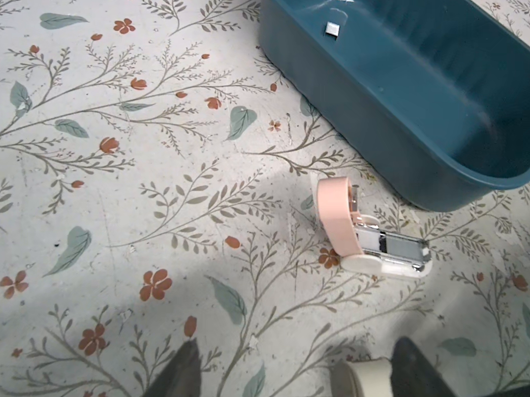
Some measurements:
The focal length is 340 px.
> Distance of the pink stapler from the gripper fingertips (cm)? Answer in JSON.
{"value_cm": 13}
